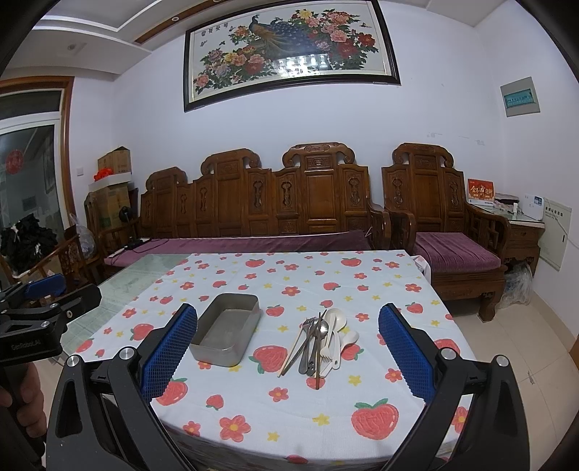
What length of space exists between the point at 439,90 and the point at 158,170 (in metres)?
2.620

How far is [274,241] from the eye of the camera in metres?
1.496

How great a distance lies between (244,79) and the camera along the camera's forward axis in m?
1.422

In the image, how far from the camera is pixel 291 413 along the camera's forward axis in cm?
29.7

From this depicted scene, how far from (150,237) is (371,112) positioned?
2242 millimetres

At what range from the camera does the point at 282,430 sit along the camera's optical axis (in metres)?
0.264

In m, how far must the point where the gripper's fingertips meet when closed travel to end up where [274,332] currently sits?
0.419

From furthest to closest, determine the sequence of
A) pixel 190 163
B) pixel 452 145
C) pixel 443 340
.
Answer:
pixel 190 163, pixel 452 145, pixel 443 340

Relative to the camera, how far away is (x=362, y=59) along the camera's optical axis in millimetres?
1199

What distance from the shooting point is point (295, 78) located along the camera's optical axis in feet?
4.471

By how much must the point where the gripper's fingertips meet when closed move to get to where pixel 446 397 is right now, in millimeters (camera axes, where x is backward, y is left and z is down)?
(87, -47, 10)

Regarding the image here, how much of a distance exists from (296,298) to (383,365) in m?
0.332

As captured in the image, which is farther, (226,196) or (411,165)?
(226,196)

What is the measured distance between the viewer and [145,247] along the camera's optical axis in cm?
161.3

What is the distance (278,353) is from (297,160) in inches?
55.79

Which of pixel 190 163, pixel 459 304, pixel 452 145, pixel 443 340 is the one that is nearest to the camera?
pixel 443 340

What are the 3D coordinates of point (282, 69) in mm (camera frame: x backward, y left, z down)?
(-1349, 45, -1365)

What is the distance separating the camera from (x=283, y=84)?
1.395 m

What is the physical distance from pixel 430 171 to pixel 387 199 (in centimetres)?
42.3

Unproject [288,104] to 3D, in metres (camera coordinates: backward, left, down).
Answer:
(-1.452, -0.005, -1.057)

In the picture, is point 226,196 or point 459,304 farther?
point 226,196

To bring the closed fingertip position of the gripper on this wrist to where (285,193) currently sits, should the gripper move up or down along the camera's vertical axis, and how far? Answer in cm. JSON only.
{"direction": "up", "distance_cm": 40.7}

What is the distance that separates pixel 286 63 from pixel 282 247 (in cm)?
143.7

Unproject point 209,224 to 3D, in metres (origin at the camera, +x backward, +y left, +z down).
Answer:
(-1.754, 0.649, -0.161)

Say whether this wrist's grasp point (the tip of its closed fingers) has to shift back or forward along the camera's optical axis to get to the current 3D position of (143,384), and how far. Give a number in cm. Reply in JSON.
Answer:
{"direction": "back", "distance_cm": 7.4}

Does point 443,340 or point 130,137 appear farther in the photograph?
point 130,137

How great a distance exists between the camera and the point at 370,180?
1514 millimetres
